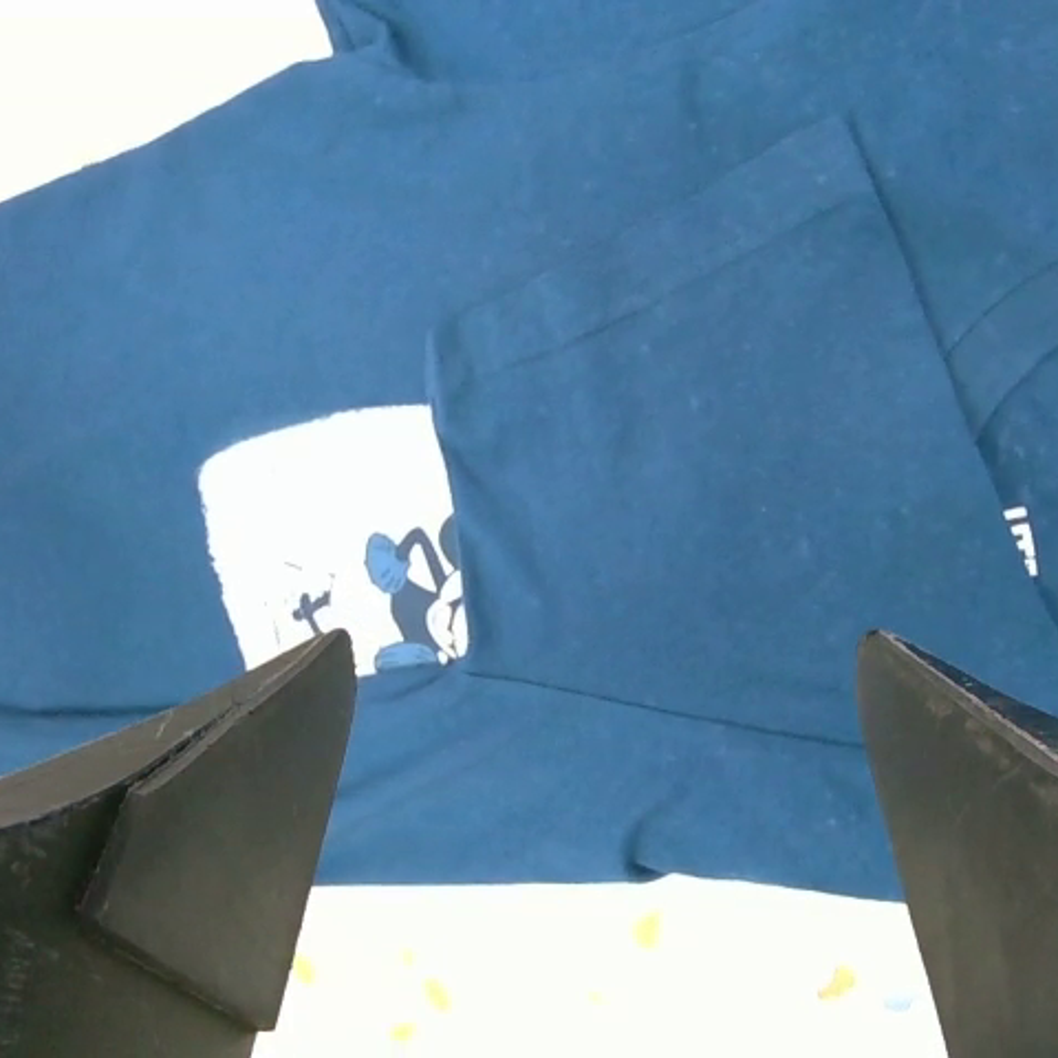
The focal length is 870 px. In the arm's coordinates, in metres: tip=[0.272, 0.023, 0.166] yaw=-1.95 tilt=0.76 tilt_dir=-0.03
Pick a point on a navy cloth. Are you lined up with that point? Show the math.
Navy cloth: at (247, 276)
Spot straight below the gripper: (751, 519)
Gap right in the picture ≈ -0.196 m
Gap up in the picture ≈ 0.088 m
Picture right, in the arm's axes = (cos(yaw), sin(yaw)) = (cos(-1.95), sin(-1.95)) = (-0.370, -0.929)
Picture up, in the arm's axes = (-sin(yaw), cos(yaw)) = (0.929, -0.370)
Move = gap right × picture right + gap up × picture up = -0.196 × (-0.370, -0.929) + 0.088 × (0.929, -0.370) = (0.154, 0.150) m
Target = tip + move = (0.272, 0.023) + (0.154, 0.150) = (0.426, 0.173) m
Distance to move = √(0.154² + 0.150²) = 0.215 m
Lined up (within 0.02 m)? 0.215 ≥ 0.02, so no
